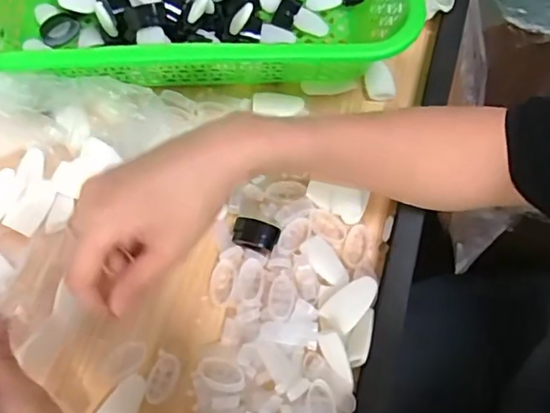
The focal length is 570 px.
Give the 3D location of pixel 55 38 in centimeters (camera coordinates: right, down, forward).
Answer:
(-19.6, -15.0, 49.7)

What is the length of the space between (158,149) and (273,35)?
0.217 metres

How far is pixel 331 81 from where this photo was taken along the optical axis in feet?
1.575

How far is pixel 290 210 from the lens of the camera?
42.5 cm

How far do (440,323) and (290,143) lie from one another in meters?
0.249

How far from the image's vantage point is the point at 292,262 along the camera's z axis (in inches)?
16.39

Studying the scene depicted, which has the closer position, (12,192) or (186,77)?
(12,192)

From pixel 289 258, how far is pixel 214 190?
12.0 cm

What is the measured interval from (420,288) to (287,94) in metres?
0.211

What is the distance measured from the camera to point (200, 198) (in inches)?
12.43

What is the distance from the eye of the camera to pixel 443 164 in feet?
1.238

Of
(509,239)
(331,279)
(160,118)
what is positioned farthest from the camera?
(509,239)

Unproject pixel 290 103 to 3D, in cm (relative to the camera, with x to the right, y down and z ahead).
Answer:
(1.3, -8.6, 47.0)

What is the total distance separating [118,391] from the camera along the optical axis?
0.382 meters

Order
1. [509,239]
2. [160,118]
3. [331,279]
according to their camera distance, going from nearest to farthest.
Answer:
[331,279] < [160,118] < [509,239]

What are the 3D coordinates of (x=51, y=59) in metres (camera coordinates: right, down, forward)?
(-0.160, -0.106, 0.401)

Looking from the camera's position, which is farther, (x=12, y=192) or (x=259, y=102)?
(x=259, y=102)

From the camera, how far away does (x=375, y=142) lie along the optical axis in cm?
35.8

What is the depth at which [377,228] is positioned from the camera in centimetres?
43.7

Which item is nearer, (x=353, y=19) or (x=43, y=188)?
(x=43, y=188)

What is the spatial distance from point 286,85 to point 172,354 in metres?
0.235

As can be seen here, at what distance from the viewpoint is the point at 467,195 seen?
0.394 m
